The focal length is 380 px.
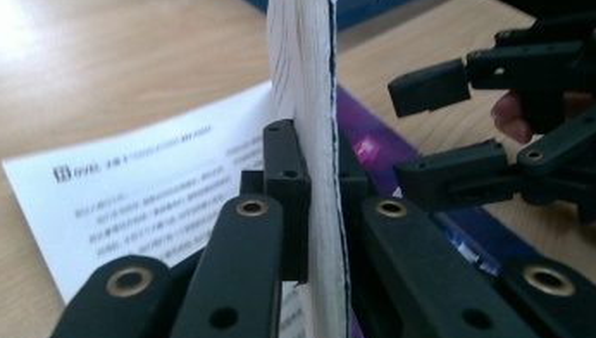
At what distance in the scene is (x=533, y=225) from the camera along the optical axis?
0.22m

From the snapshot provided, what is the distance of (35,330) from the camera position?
12.8 centimetres

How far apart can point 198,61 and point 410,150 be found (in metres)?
0.15

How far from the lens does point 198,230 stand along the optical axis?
6.58 inches

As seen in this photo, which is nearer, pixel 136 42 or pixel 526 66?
pixel 526 66

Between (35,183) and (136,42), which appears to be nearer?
(35,183)

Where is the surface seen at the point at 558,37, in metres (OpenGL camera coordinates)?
(0.128, 0.065, -0.189)

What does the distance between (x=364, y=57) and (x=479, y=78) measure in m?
0.11

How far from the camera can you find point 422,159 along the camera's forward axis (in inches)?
6.04

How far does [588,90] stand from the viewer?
172 mm

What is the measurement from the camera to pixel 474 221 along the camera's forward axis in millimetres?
197

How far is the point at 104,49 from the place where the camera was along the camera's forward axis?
234 millimetres

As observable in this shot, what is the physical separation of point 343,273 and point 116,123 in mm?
168

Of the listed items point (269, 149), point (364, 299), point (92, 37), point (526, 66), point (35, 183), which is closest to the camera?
point (364, 299)

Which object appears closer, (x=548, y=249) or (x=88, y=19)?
(x=548, y=249)

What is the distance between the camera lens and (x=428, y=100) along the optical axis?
21.8 centimetres

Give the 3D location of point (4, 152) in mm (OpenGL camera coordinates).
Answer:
(-141, 8, -170)

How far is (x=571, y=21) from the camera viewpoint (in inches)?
7.22

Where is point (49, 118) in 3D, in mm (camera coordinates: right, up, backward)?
(-132, 27, -188)

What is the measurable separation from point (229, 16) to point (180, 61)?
75 millimetres

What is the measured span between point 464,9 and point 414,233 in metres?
0.41

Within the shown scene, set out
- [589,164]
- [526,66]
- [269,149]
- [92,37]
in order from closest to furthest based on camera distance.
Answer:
[269,149] < [589,164] < [526,66] < [92,37]

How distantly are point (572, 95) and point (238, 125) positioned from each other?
167 mm
